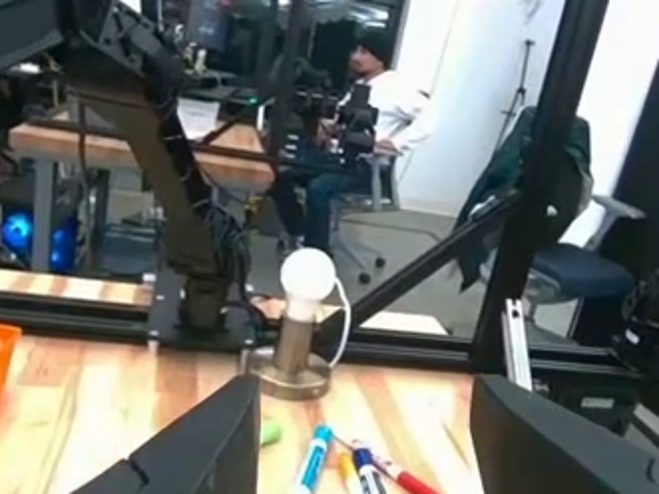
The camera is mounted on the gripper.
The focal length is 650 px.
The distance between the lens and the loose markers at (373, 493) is 0.523 m.
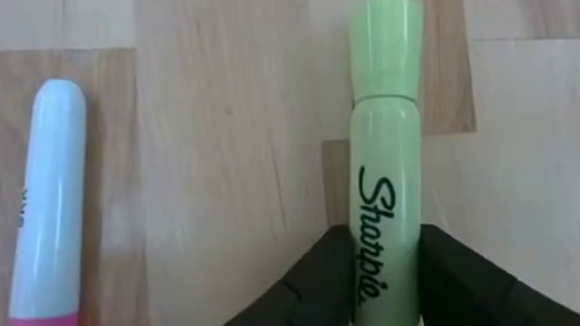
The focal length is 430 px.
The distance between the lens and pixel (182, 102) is 0.089 m.
